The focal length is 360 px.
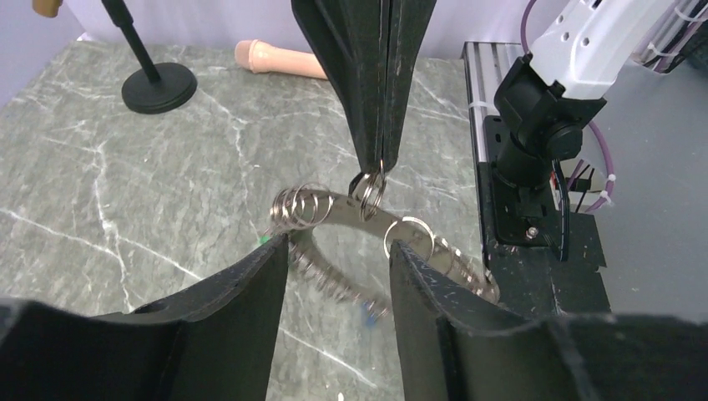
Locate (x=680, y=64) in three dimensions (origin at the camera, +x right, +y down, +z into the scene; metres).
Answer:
(0.523, -0.220, 0.569)

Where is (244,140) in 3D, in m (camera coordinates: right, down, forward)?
(-0.150, -0.085, 0.497)

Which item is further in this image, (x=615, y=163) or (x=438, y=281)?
(x=615, y=163)

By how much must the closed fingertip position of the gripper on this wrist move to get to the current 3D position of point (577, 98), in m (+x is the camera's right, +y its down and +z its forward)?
(0.201, -0.108, 0.161)

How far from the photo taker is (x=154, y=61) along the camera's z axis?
0.609 meters

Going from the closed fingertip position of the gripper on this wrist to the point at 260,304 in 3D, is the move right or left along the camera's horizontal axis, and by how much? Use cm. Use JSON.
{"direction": "left", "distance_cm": 2.0}

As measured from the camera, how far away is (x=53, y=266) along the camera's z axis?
39.3cm

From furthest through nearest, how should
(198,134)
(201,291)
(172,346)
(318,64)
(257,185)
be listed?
(318,64) → (198,134) → (257,185) → (201,291) → (172,346)

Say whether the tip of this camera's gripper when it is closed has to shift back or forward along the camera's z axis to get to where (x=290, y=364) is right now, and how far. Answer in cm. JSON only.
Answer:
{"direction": "forward", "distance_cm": 18.3}

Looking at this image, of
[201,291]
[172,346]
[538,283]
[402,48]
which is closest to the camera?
[172,346]

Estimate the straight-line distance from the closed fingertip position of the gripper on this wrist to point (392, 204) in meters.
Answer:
0.287

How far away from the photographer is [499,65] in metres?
0.579

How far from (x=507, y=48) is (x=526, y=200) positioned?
12.91 inches

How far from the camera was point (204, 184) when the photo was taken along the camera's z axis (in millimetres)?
454

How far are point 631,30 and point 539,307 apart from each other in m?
0.251

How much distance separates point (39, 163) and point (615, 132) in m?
0.784

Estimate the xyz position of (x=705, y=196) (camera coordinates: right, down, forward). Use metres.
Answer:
(0.420, -0.007, 0.426)

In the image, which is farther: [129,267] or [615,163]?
[615,163]

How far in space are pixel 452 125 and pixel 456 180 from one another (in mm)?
99

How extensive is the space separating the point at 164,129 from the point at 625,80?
69.9 cm

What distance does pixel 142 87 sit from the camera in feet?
1.787

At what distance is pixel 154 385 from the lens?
0.181 ft

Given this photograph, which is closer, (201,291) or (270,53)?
(201,291)

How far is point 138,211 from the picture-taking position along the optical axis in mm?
432

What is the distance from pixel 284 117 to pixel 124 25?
235 mm

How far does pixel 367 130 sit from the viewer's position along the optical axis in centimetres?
12.5

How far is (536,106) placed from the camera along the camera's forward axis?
327 millimetres
